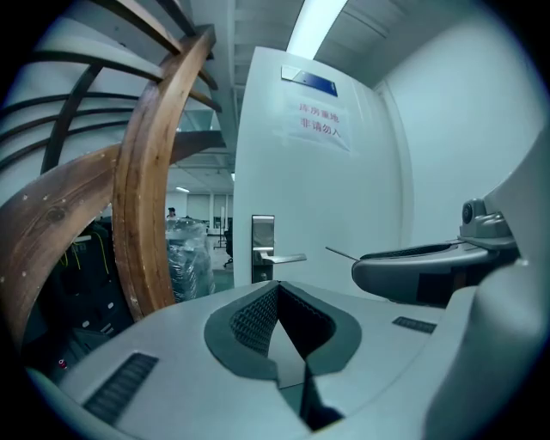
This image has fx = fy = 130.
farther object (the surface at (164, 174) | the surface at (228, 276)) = The surface at (228, 276).
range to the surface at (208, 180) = 318 centimeters.
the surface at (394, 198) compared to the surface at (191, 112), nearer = The surface at (394, 198).
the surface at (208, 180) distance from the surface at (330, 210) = 355 centimeters.
